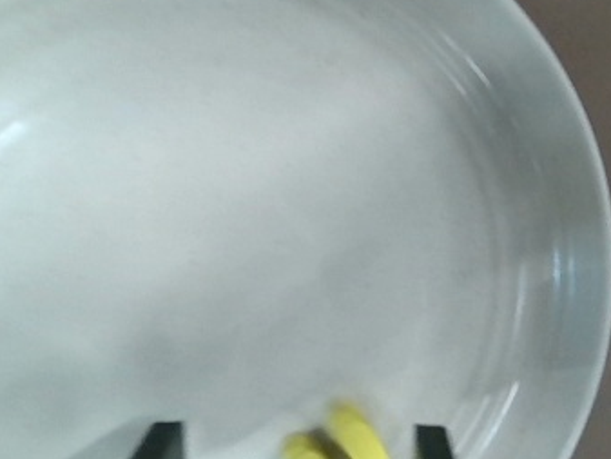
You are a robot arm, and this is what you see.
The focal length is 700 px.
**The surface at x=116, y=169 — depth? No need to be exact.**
Approx. 6 inches

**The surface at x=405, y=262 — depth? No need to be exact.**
Approx. 7 inches

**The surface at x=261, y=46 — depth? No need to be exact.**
Approx. 6 inches

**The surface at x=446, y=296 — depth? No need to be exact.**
Approx. 7 inches

